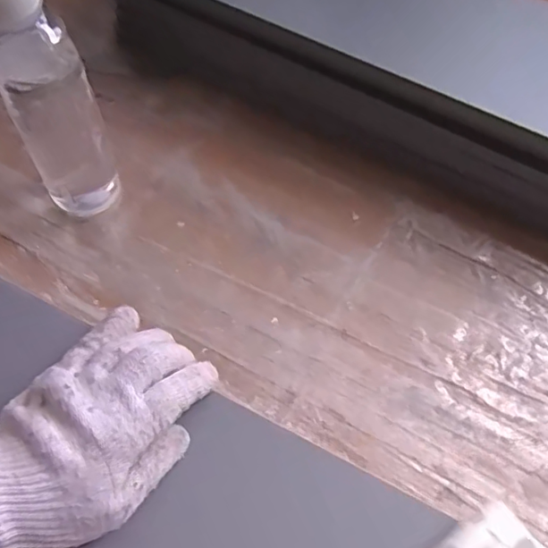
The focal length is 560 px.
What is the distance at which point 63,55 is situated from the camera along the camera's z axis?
0.343 metres

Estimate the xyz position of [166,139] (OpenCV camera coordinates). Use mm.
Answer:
(-92, -114, 485)

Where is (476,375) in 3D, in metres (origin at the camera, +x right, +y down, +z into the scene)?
(0.140, 0.072, 0.396)

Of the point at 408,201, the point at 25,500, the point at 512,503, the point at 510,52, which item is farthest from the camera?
the point at 510,52

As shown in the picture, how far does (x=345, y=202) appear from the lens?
46.5 centimetres

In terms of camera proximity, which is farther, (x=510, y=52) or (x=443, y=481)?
(x=510, y=52)

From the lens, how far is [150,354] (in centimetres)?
33.7

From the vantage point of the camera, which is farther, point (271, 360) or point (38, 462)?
point (271, 360)

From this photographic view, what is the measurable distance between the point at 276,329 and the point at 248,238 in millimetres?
82

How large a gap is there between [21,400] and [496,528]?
11.42 inches

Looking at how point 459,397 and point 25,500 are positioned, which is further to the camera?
point 459,397

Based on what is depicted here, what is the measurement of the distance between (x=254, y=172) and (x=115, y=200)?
11.8 cm

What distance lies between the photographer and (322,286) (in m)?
0.427

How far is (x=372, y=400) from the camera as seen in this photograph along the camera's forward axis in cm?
38.2

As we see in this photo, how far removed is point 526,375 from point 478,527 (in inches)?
4.88

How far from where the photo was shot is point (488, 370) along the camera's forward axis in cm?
39.9

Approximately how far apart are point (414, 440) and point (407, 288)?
113 mm

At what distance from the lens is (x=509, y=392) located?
1.289 feet

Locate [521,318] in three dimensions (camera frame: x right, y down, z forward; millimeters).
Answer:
(179, 34, 418)

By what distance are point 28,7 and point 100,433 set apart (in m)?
0.227

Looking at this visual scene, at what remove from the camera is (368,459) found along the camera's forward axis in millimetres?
365

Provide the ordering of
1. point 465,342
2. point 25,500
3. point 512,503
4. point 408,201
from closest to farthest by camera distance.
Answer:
point 25,500 < point 512,503 < point 465,342 < point 408,201

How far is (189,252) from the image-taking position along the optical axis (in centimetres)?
43.4
